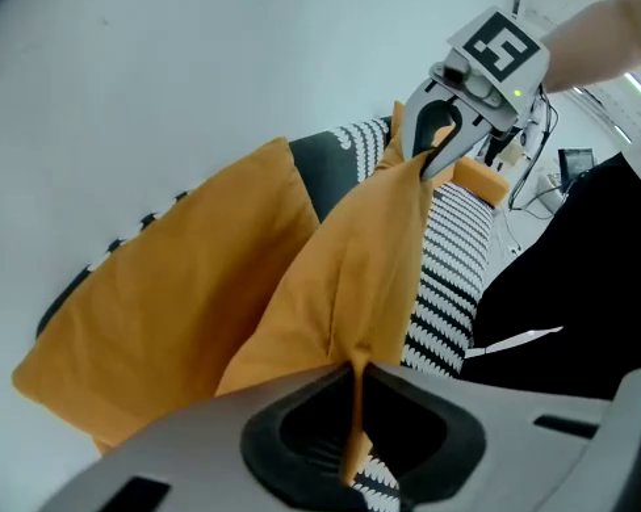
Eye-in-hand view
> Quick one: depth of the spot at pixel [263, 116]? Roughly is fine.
37cm.
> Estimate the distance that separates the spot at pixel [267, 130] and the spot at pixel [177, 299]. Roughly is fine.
38cm.
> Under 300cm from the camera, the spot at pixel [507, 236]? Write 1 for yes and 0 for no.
1
